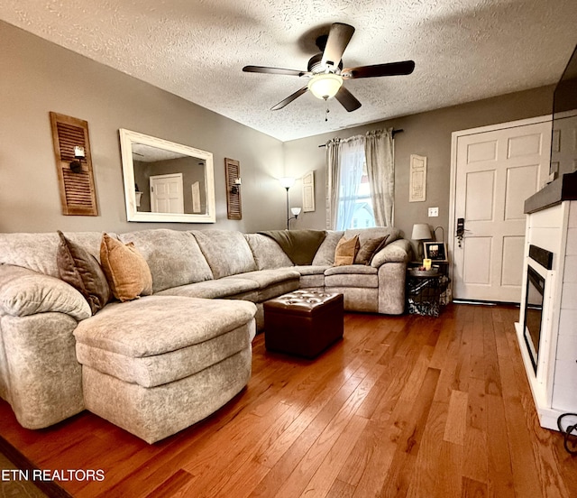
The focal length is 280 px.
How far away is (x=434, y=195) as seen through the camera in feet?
12.3

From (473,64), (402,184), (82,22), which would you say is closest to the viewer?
(82,22)

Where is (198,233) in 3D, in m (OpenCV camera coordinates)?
(-1.00, -0.18, 3.06)

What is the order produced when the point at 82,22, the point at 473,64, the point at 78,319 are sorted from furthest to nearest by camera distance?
1. the point at 473,64
2. the point at 82,22
3. the point at 78,319

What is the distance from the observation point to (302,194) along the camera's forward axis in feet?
15.6

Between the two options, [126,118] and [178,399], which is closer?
[178,399]

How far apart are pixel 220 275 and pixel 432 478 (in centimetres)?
236

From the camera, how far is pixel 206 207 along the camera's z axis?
3457 millimetres

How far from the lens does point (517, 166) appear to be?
10.6 feet

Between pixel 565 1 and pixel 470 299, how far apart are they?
293 centimetres

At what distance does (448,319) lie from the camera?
9.52 ft

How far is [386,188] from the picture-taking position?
4.00m

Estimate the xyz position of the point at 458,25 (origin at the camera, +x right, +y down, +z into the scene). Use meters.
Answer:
(1.27, -1.67, 2.06)

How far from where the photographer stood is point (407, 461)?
3.67 ft

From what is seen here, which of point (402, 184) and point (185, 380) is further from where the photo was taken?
point (402, 184)

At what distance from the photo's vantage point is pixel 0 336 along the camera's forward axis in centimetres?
137

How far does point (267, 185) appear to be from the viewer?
452 cm

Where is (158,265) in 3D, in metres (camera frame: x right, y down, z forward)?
(-1.16, 0.15, 2.45)

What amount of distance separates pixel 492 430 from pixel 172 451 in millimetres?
1454

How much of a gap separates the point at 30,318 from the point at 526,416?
2428mm

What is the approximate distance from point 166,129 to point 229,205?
1178mm

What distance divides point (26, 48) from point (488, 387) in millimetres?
3849

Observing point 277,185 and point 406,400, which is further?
point 277,185
